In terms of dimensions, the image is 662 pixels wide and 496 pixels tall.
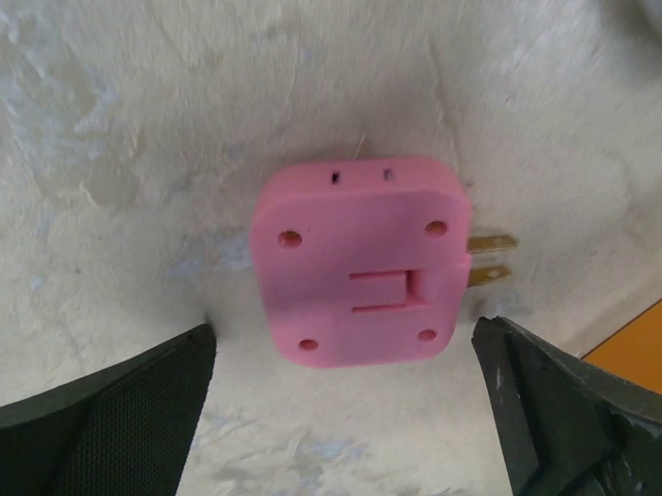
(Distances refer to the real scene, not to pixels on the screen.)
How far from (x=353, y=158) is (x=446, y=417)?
5.33 inches

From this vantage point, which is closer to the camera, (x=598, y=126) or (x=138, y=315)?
(x=598, y=126)

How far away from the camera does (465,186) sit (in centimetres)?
12.0

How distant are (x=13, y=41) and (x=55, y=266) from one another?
0.204 ft

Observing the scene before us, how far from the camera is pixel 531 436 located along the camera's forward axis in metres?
0.105

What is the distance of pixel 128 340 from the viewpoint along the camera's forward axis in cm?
15.7

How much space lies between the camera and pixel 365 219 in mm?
105

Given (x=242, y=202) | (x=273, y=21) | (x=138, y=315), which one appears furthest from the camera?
(x=138, y=315)

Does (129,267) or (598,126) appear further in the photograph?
(129,267)

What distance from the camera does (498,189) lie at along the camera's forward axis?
0.397 feet

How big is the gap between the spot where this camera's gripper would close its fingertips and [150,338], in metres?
0.069

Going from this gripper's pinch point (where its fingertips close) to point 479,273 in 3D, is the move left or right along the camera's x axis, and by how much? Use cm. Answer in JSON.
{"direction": "right", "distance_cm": 4.1}

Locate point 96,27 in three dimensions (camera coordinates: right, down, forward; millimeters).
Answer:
(-48, -45, 96)

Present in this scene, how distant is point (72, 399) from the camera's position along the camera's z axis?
8.8cm

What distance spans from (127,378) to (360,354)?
0.065m

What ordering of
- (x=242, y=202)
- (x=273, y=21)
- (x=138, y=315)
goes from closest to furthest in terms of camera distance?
(x=273, y=21), (x=242, y=202), (x=138, y=315)

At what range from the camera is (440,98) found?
105 millimetres

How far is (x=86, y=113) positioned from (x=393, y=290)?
0.085 metres

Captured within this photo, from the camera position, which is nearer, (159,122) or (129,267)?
(159,122)

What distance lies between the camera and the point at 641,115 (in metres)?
0.107

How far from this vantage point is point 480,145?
0.369ft

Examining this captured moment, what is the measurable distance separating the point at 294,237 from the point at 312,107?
0.031 metres

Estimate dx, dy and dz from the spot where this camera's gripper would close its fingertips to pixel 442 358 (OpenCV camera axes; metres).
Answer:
(0.035, 0.017, 0.020)

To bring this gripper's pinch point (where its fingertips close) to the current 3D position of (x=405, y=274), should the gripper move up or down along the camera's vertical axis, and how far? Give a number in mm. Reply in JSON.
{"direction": "up", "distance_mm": 18}

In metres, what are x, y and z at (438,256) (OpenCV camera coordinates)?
(0.028, 0.002, 0.112)

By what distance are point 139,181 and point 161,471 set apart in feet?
0.236

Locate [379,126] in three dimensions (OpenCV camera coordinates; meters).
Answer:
(0.012, -0.030, 0.109)
